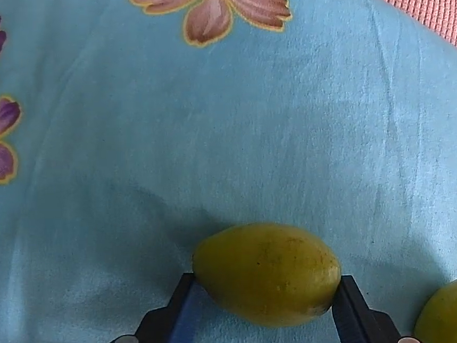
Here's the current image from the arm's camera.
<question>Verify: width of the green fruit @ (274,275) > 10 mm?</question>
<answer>Yes</answer>
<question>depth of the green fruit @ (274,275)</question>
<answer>About 102 mm from the camera.</answer>
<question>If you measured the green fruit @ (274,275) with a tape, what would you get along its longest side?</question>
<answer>About 50 mm.</answer>
